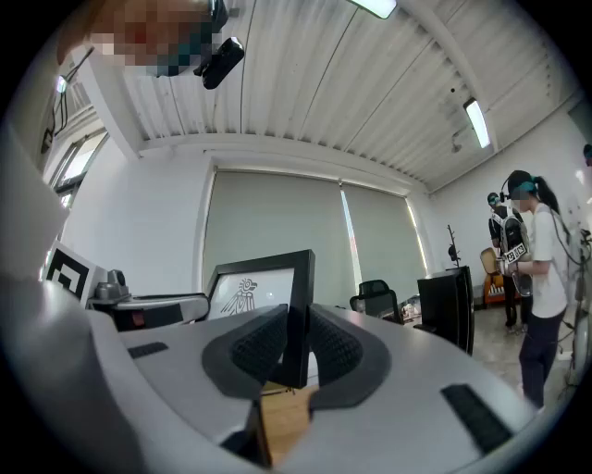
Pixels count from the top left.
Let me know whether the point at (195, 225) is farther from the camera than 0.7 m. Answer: Yes
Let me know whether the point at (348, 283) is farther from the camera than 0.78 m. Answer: Yes
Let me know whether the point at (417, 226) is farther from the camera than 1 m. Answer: Yes
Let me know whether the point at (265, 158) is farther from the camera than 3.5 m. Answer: No
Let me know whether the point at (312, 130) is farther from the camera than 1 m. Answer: Yes
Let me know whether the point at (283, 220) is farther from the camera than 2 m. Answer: No
